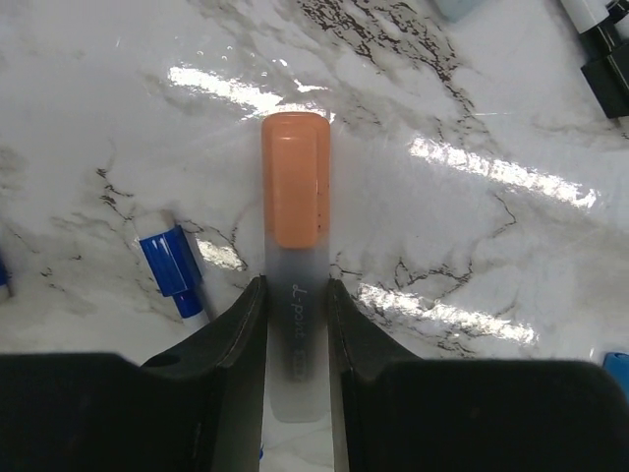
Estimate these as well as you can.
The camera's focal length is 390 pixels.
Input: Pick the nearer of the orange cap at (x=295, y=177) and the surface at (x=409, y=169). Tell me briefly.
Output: Should be the orange cap at (x=295, y=177).
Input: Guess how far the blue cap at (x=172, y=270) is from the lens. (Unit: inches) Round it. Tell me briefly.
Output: The blue cap at (x=172, y=270) sits about 5 inches away.
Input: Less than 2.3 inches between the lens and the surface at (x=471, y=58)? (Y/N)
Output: N
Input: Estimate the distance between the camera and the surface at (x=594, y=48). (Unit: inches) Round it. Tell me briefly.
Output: The depth is 5 inches.
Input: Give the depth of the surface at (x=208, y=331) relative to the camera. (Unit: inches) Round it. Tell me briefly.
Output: It's about 4 inches away.
